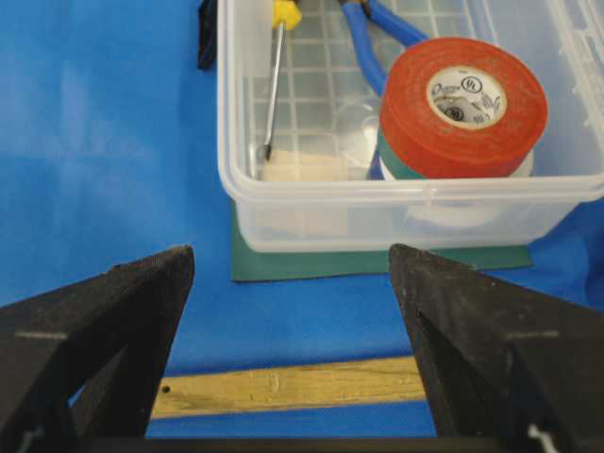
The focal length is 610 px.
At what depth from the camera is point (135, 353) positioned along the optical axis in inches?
4.94

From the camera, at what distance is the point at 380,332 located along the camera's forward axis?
0.315 meters

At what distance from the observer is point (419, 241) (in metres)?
0.334

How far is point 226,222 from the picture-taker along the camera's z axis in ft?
1.122

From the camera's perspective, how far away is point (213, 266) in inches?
12.96

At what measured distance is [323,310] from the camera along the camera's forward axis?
1.049 ft

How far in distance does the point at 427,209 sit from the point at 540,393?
21.7 cm

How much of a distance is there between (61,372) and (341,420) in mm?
227

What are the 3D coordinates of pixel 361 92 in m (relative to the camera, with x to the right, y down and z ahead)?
(0.040, -0.090, 0.387)

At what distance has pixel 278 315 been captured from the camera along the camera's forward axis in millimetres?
318

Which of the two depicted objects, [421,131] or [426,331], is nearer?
[426,331]

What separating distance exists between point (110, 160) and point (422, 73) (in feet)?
0.604

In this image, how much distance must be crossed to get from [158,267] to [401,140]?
176 mm

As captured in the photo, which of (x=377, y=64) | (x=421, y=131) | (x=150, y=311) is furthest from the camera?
(x=377, y=64)

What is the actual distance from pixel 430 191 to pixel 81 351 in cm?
20.1

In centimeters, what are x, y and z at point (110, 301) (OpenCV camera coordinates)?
(-3.2, 1.1, 10.5)

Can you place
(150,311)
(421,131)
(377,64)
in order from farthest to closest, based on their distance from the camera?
1. (377,64)
2. (421,131)
3. (150,311)

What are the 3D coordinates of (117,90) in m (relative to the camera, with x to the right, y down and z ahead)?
(-0.113, -0.091, 0.383)

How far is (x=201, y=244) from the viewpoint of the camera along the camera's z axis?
33.5 centimetres

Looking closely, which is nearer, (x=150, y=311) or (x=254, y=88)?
(x=150, y=311)

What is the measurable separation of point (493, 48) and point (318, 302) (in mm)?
154

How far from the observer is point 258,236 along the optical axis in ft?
1.010

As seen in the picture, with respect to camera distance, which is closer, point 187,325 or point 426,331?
point 426,331
